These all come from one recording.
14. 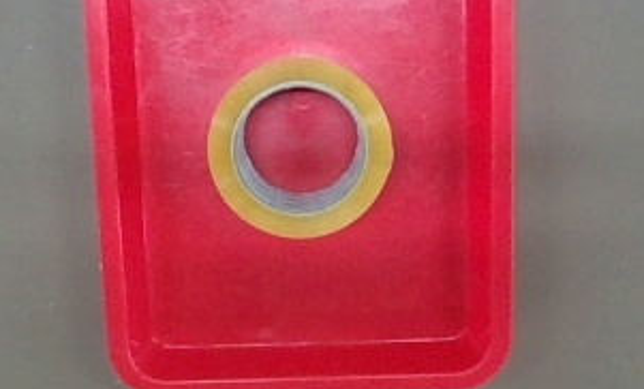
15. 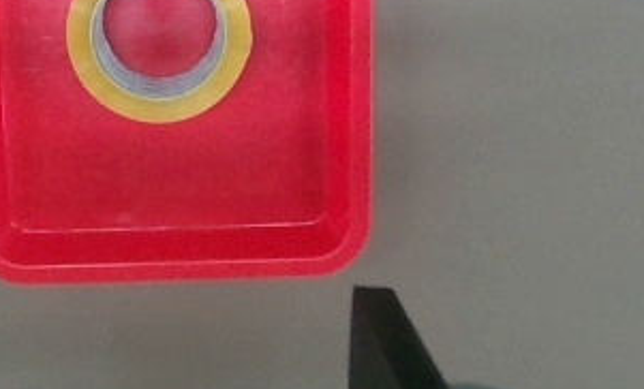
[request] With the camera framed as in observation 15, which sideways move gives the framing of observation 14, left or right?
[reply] Left
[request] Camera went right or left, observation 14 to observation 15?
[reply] Right
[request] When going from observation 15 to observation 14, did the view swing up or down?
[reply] Up
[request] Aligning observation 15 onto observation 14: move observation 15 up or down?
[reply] Down
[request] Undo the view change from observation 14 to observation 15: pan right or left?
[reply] Left
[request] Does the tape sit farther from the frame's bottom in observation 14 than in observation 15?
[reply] No
